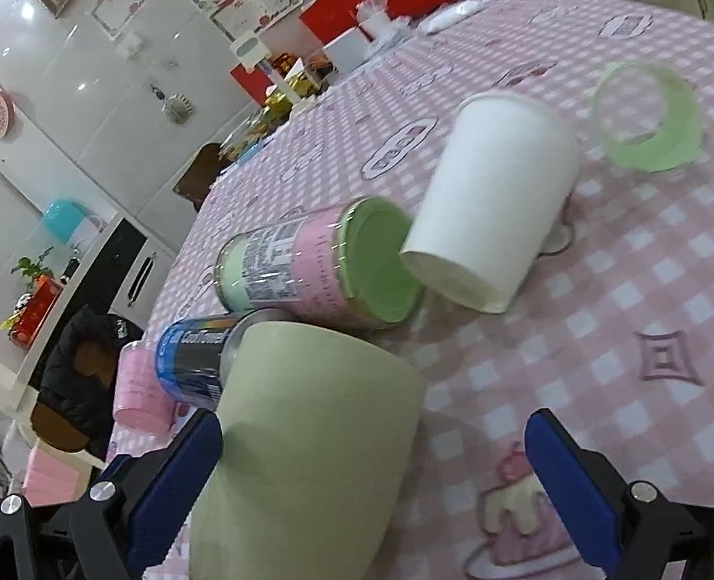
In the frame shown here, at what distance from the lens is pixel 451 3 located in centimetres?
81.7

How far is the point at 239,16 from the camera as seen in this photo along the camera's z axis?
3.241 ft

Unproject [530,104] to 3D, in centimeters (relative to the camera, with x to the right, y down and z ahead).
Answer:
(7.7, -8.5, 14.6)

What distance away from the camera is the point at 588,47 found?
0.882 ft

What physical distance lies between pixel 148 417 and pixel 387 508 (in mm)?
253

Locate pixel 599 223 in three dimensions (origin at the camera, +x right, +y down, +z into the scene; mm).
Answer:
(120, -35, 161)

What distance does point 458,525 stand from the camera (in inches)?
4.72

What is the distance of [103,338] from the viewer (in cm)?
92.7

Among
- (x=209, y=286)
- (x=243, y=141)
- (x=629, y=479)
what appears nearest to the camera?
(x=629, y=479)

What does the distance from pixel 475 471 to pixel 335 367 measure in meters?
0.071

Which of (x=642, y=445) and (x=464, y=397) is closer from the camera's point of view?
(x=642, y=445)

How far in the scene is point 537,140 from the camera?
0.142m

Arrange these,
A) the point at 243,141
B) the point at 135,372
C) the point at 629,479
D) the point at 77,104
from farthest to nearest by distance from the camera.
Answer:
the point at 77,104 → the point at 243,141 → the point at 135,372 → the point at 629,479

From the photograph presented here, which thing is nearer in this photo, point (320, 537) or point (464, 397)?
point (320, 537)

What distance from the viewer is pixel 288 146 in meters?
0.633

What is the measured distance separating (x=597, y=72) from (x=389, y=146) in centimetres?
21.6

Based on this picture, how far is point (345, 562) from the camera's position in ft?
0.330

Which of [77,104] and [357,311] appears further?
[77,104]

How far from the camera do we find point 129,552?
0.054 metres

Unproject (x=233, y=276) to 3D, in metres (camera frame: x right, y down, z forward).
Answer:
(-0.079, -0.009, 0.235)

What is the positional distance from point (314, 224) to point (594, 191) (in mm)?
152

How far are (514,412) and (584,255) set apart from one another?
3.26 inches

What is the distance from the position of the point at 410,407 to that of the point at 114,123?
1.581 meters
